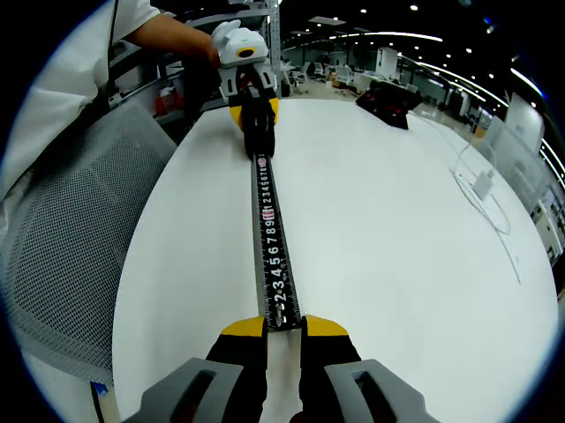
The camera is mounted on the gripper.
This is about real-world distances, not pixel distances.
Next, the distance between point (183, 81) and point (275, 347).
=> about 1365 mm
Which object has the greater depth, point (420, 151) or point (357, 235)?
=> point (420, 151)
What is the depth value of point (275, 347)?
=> about 114 mm
